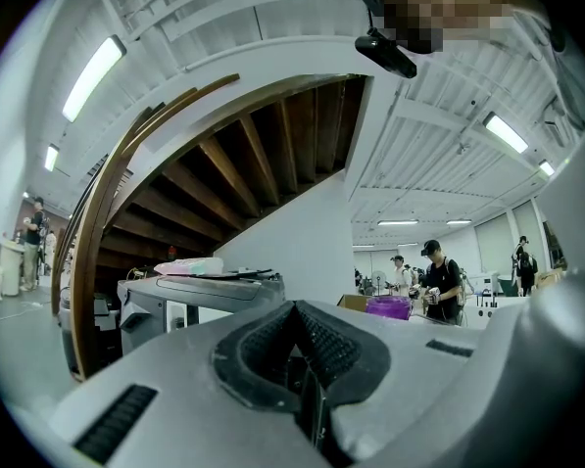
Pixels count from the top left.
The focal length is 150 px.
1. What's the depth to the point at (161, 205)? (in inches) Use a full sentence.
The distance from the camera to the point at (161, 205) is 34.1 inches.
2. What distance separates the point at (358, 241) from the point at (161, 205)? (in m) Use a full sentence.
The point at (358, 241) and the point at (161, 205) are 4.740 metres apart.
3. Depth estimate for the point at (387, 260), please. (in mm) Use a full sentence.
From the lens, the point at (387, 260) is about 4959 millimetres away.
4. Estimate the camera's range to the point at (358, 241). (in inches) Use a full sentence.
Looking through the camera, the point at (358, 241) is about 175.9 inches away.
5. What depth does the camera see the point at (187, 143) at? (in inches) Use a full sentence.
Along the camera's viewing axis, the point at (187, 143) is 24.8 inches out.
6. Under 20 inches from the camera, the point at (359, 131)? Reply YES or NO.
NO
